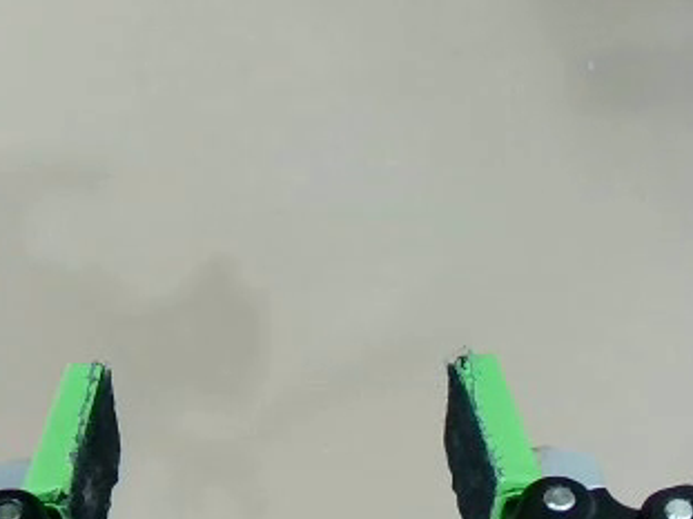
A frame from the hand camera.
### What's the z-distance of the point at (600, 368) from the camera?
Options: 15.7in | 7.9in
15.7in

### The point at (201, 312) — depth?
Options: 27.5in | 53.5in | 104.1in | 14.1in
14.1in

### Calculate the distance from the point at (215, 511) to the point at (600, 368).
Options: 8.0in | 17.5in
8.0in

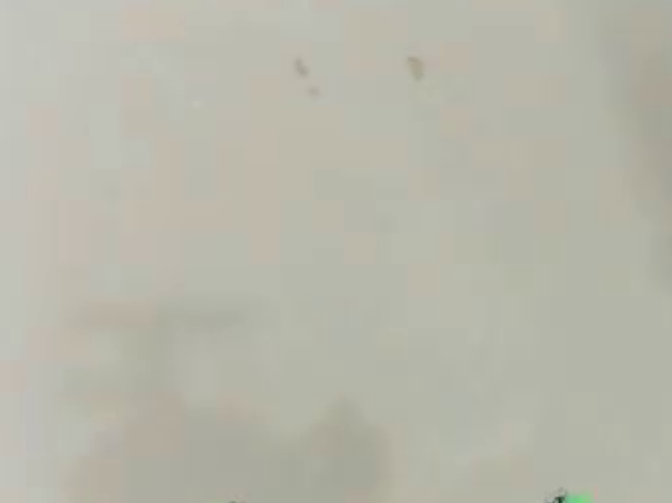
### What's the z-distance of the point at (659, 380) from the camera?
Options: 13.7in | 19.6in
13.7in

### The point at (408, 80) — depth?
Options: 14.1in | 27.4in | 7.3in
14.1in

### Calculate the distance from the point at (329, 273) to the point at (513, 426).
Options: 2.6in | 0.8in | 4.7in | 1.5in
4.7in

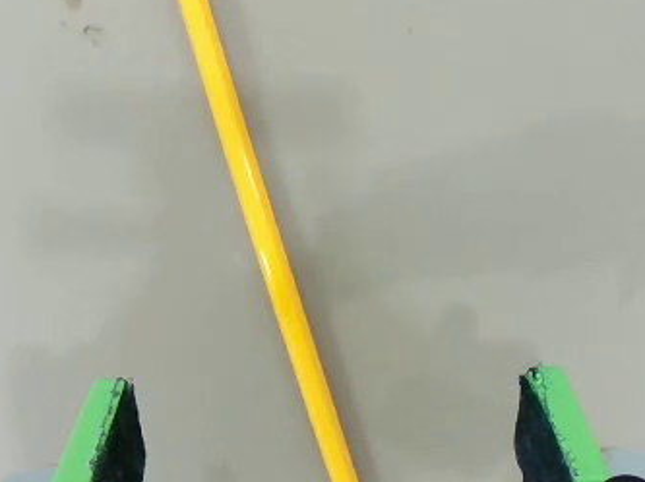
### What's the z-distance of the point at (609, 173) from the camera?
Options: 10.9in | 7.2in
7.2in

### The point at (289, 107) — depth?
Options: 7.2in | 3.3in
7.2in

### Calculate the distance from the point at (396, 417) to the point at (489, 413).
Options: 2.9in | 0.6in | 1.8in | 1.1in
1.1in

